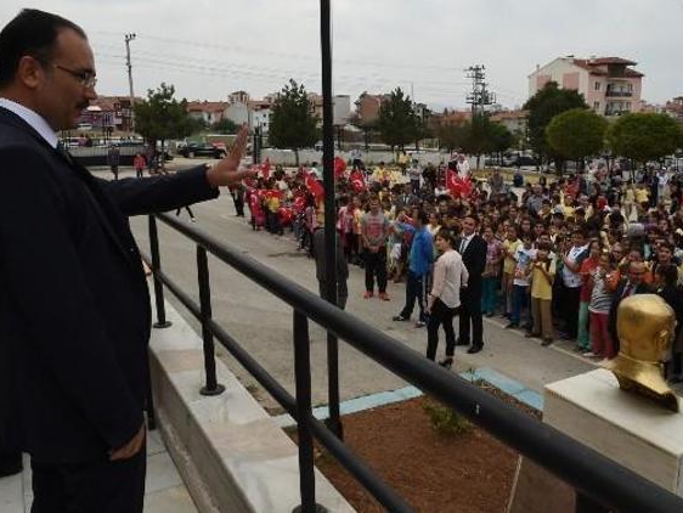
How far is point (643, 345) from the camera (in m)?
2.31
